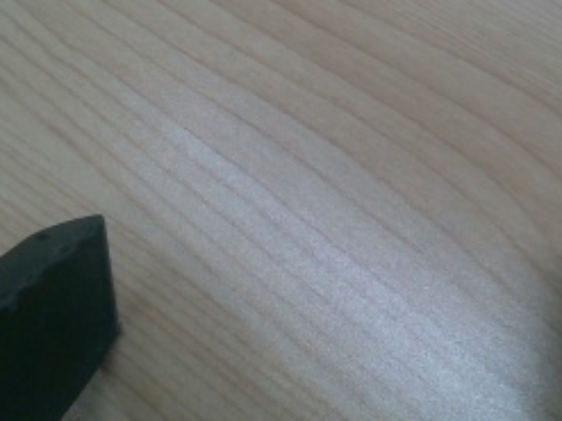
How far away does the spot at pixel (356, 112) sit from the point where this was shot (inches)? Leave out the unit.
4.6
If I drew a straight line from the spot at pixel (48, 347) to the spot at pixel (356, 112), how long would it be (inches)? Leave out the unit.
3.2
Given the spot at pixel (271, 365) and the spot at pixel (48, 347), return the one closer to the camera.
spot at pixel (48, 347)
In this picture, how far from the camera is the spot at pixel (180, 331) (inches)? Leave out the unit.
3.9
